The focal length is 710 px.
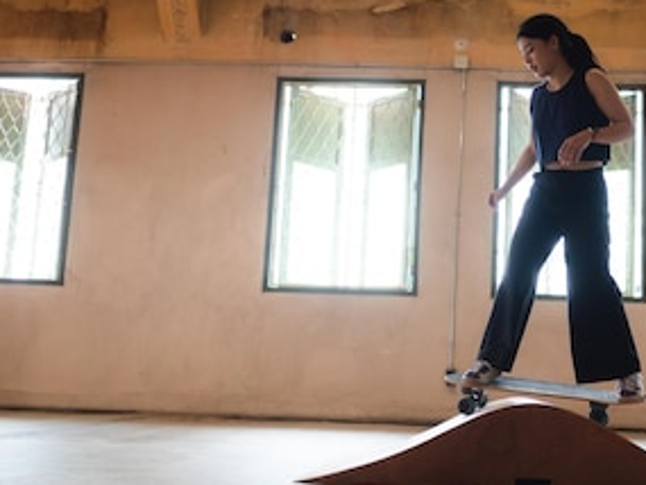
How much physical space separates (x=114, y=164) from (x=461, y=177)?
3.09 metres

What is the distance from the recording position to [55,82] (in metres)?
7.28

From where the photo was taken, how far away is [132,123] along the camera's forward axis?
6889 millimetres

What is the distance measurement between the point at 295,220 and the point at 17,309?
248 centimetres

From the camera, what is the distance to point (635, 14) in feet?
19.9

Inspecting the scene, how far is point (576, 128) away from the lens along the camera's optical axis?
9.08 ft

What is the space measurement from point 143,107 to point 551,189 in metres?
4.88

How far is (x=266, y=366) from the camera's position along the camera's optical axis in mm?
6178

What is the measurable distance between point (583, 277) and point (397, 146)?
3.85 meters

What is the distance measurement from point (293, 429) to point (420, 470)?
9.84ft

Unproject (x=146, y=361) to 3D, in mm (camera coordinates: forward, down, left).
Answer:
(6423, 1015, 1436)

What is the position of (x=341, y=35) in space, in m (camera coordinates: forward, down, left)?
(6.63, -1.88, -0.20)

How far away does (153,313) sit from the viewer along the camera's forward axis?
6499 millimetres

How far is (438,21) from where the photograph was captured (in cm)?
643

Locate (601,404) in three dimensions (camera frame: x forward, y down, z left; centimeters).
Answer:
(280, 68, -116)

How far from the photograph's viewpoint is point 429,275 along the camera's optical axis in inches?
236

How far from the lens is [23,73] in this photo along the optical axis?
725 centimetres

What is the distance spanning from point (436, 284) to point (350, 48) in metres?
2.30
